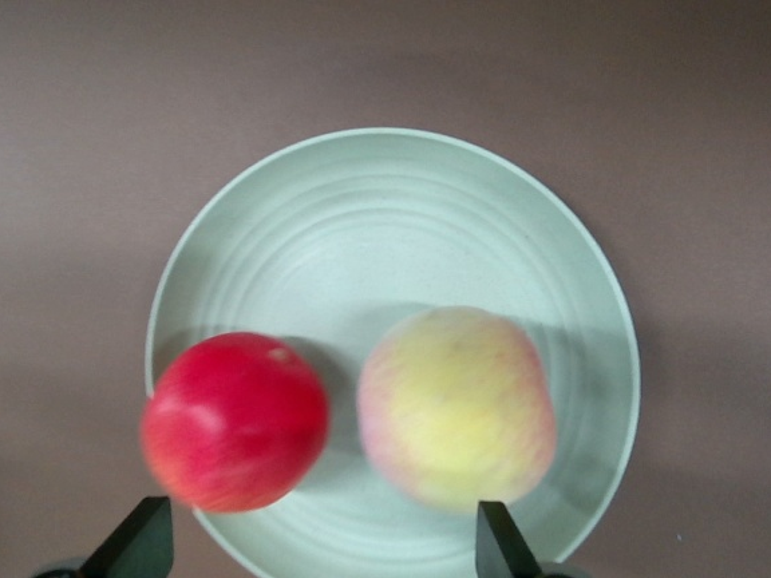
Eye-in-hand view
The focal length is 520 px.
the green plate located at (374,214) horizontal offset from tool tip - Right: 1.7 centimetres
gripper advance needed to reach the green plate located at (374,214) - 9.7 centimetres
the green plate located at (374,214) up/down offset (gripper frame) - Up: 10.1 centimetres
